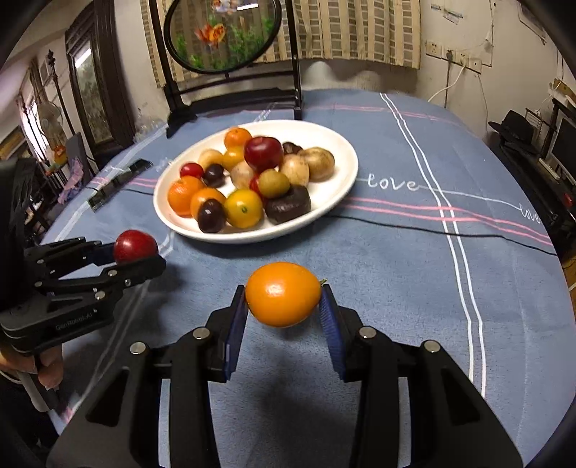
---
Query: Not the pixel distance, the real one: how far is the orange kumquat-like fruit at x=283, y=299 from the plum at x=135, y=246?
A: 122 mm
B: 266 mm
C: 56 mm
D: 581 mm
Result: A: 122 mm
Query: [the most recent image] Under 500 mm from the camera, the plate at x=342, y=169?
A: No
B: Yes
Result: B: Yes
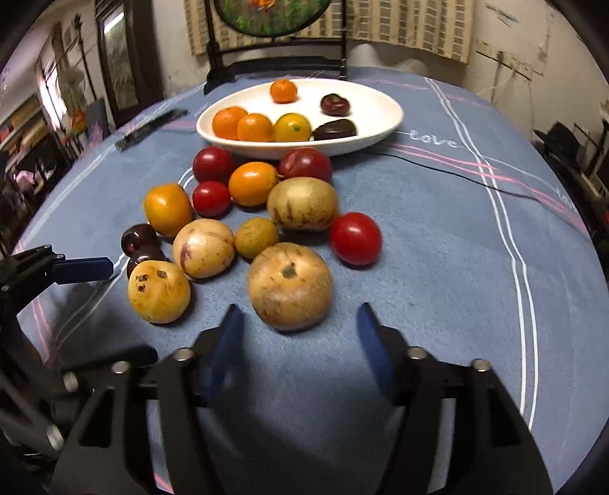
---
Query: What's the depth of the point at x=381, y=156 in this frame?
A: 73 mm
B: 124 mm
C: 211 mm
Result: C: 211 mm
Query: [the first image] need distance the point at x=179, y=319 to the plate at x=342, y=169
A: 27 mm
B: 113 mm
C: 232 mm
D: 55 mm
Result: C: 232 mm
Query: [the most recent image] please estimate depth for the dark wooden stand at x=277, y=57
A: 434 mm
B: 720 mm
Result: A: 434 mm
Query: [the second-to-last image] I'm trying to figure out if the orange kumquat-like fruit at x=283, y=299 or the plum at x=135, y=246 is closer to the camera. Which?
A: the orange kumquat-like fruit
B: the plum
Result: A: the orange kumquat-like fruit
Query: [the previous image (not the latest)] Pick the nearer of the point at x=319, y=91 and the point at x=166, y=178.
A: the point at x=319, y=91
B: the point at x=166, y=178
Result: B: the point at x=166, y=178
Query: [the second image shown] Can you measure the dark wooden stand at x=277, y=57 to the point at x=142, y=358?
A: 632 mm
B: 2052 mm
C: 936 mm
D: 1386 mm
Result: A: 632 mm
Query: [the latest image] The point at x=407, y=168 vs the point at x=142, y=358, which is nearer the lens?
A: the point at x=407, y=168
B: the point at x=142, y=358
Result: B: the point at x=142, y=358
